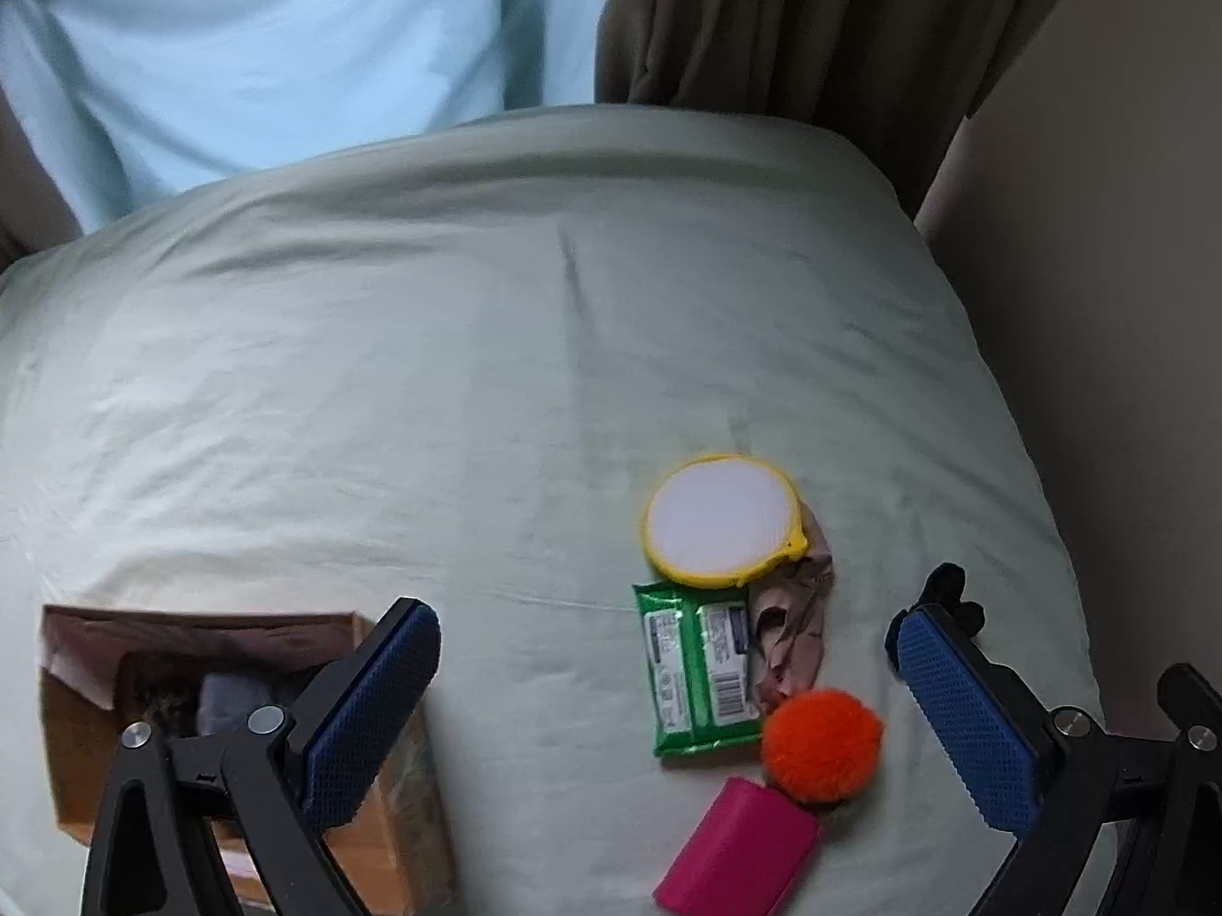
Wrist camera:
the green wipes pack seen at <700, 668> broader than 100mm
No.
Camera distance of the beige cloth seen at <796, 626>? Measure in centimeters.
Approx. 32.9cm.
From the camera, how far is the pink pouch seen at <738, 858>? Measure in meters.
Approx. 0.243m.
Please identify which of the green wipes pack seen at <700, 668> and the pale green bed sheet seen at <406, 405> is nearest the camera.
The green wipes pack.
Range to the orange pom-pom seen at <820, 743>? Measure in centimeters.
Approx. 26.6cm.
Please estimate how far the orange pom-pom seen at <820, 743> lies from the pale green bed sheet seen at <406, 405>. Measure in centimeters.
Approx. 37.5cm.
